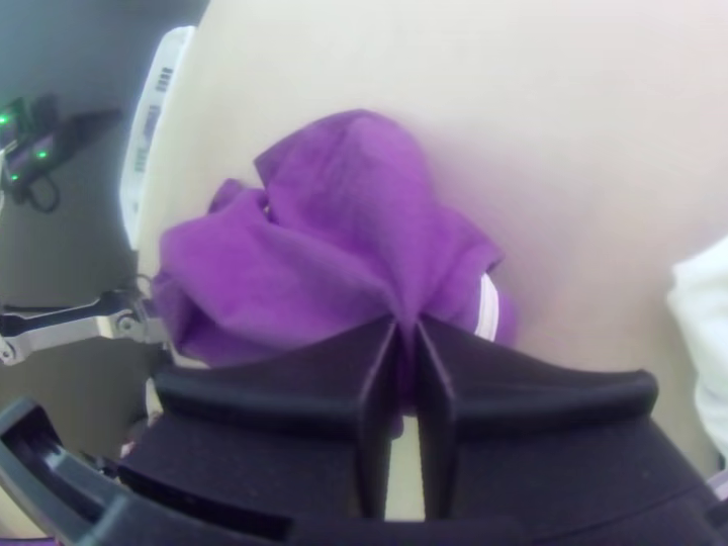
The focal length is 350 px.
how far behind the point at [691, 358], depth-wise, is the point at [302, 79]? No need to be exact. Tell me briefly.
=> Approximately 186 millimeters.
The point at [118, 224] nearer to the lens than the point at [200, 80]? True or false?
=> false
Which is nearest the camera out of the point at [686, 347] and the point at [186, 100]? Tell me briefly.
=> The point at [686, 347] is closest.
